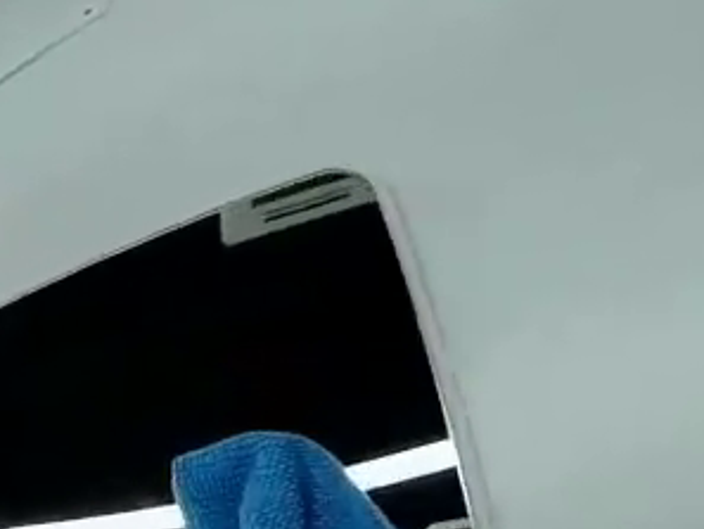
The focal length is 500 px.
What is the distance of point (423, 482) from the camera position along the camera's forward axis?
0.12 meters

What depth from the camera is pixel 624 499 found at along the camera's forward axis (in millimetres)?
116

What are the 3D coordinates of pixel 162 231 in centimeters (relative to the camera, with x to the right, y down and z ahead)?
(-7.7, -1.5, 19.5)

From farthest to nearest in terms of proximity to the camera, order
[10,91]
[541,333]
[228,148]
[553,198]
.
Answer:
[10,91], [228,148], [553,198], [541,333]

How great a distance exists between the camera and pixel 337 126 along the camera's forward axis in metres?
0.21

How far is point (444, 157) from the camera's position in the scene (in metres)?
0.19

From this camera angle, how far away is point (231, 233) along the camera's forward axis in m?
0.18

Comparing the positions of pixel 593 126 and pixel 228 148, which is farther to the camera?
pixel 228 148

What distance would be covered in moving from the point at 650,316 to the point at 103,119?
0.29 metres

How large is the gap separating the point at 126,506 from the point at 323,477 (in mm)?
74

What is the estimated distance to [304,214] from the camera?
0.591ft

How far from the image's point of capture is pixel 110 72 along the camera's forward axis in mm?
295

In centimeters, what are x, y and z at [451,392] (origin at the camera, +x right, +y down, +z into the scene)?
(2.9, 3.5, 13.5)

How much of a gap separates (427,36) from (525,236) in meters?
0.12

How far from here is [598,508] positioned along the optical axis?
0.12 metres

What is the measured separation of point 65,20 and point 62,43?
0.07 m

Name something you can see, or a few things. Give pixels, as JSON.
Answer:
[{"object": "mirror", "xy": [171, 406]}]

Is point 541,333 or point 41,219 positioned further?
point 41,219
